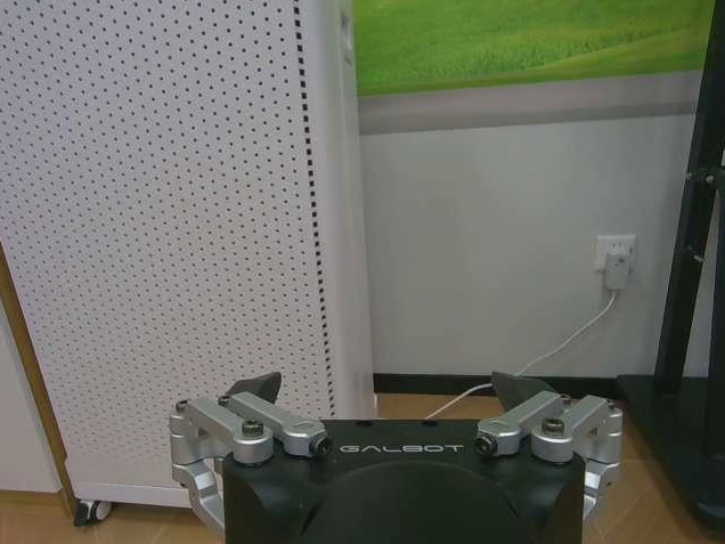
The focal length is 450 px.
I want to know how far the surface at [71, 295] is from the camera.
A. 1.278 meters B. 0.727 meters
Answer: B. 0.727 meters
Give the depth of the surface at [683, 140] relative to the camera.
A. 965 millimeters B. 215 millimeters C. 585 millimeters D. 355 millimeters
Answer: A. 965 millimeters
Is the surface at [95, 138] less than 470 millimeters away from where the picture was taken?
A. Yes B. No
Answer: B. No
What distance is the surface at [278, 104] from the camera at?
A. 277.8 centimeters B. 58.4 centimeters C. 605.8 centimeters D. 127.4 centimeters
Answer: B. 58.4 centimeters
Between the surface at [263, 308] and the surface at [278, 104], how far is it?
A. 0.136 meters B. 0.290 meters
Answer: B. 0.290 meters
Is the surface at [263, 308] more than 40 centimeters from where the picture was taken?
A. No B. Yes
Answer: B. Yes
